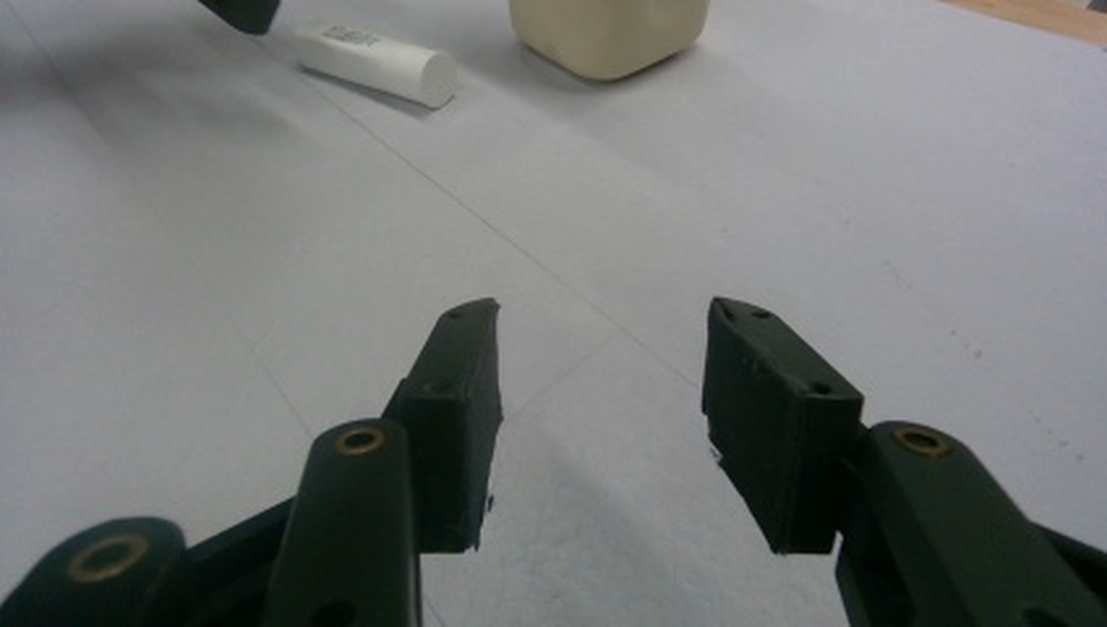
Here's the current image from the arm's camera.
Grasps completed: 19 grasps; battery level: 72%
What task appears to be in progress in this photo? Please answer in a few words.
Possibly preparing to pick up an object
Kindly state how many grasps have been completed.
19 grasps
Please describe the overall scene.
The dark jaws of a gripper are open above a white surface marked with faint lines. Farther away lie a white cylinder with dark printing and the lower part of a cream-coloured object with rounded corners. Part of another dark object is visible at the upper left, and a strip of wood-coloured material appears at the upper right.
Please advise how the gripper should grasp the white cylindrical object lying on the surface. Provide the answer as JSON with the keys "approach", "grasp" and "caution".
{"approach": "from above", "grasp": "close the jaws across its curved sides, perpendicular to its long axis", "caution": "it may roll if nudged"}
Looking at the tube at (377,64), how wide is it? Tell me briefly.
Roughly 22 mm.
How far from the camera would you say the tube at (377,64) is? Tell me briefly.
261 mm from the camera.
